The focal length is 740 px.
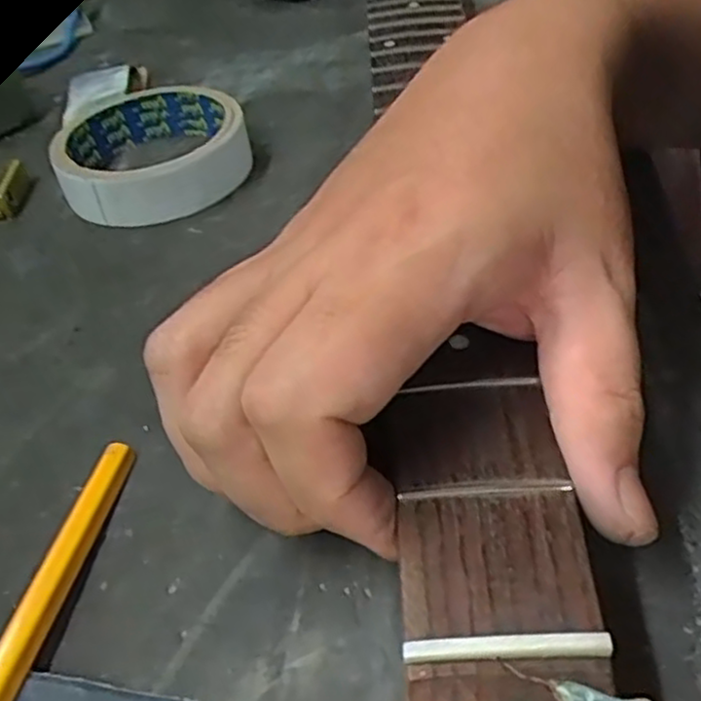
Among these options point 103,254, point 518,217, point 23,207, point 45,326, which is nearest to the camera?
point 518,217

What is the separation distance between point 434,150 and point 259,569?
0.118 m

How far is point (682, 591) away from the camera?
0.590 feet

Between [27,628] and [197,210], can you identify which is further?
[197,210]

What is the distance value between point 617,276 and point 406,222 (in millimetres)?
58

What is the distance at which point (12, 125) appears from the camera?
16.87 inches

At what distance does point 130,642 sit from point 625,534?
12.2cm

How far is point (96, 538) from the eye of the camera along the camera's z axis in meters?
0.204

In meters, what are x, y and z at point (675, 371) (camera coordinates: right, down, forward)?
(0.100, 0.006, 0.230)

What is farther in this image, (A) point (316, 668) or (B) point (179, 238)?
(B) point (179, 238)

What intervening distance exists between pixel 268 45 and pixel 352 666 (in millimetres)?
395

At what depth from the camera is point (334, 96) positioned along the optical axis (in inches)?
15.78

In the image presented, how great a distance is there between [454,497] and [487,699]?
0.044 metres

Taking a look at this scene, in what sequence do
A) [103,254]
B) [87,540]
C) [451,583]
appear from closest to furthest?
1. [451,583]
2. [87,540]
3. [103,254]

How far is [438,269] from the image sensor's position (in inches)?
6.61

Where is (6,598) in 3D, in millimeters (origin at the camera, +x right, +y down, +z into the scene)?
(-92, 66, 199)

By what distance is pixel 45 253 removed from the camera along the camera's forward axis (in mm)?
321

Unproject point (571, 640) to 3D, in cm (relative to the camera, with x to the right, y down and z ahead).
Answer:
(4.2, 5.6, 14.3)

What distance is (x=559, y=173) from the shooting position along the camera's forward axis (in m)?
0.186

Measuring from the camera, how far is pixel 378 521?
0.167 m

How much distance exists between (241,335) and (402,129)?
78mm

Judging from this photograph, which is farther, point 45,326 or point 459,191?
point 45,326

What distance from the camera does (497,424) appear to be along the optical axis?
187 mm
